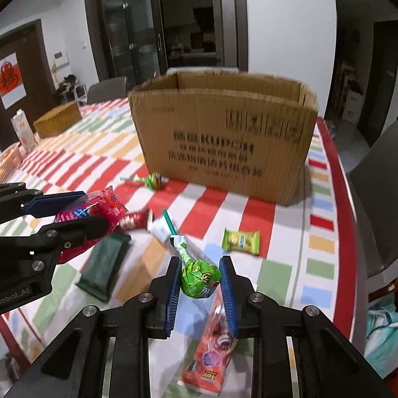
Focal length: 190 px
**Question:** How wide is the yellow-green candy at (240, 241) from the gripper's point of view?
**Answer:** From the image, the width of the yellow-green candy at (240, 241) is estimated at 2.3 cm.

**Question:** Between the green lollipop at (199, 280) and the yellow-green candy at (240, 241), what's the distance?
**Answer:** As the crow flies, the green lollipop at (199, 280) to the yellow-green candy at (240, 241) is 11.5 cm.

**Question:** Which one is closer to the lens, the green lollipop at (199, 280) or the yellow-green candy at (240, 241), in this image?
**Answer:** Of the two, the green lollipop at (199, 280) and the yellow-green candy at (240, 241), the one nearest the camera is the green lollipop.

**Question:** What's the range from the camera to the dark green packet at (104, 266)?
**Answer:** The estimated depth of the dark green packet at (104, 266) from the camera is 19.7 cm.

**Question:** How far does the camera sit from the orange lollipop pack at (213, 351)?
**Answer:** The orange lollipop pack at (213, 351) lies at roughly 13.6 cm from the camera.

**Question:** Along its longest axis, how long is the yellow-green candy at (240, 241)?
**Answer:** In real life, the yellow-green candy at (240, 241) is about 4.4 cm long.

